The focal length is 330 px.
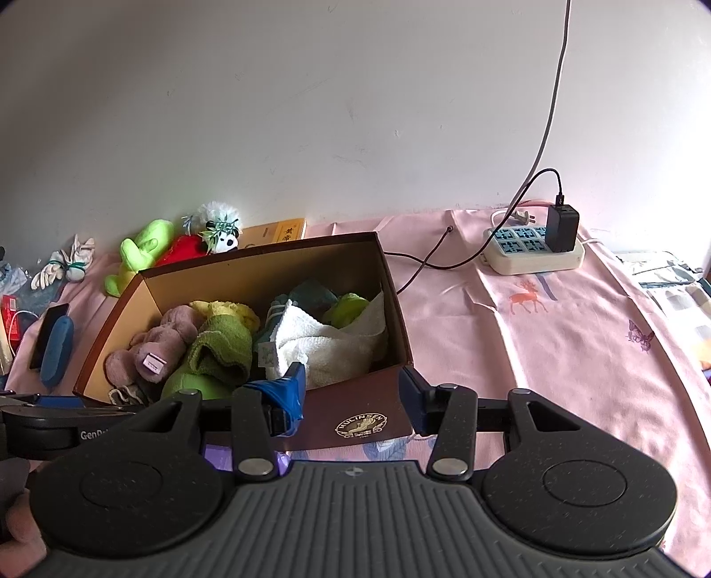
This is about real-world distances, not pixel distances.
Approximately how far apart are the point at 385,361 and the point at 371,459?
0.101m

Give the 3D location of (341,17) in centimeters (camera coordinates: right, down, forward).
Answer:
(-2.2, -45.7, 41.9)

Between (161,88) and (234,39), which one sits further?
(161,88)

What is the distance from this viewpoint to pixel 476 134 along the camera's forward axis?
1.813ft

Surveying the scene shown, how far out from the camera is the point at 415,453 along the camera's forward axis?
27.8 cm

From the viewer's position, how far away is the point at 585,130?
1.733 feet

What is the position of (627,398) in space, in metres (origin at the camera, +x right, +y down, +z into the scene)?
(0.308, 0.124, 0.266)

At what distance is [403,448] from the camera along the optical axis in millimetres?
284

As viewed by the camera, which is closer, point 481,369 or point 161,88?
point 481,369

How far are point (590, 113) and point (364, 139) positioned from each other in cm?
50.3

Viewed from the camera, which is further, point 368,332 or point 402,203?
point 402,203

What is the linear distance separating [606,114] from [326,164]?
63.5 cm

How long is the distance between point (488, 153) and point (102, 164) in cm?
81.5

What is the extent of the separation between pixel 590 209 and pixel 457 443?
0.829 metres

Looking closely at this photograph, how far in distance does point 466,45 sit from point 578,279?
0.444m

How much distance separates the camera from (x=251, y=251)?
1.272 ft

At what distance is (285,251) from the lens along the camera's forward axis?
1.275 ft

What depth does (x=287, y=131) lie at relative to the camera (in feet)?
1.782

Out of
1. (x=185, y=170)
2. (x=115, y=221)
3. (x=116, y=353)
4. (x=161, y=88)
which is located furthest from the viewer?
(x=115, y=221)

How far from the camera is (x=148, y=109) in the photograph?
1.582ft

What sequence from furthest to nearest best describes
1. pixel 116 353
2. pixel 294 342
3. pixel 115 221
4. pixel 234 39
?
pixel 115 221 → pixel 234 39 → pixel 116 353 → pixel 294 342

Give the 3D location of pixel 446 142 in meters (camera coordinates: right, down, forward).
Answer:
(0.171, -0.275, 0.565)

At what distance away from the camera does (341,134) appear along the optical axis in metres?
0.553
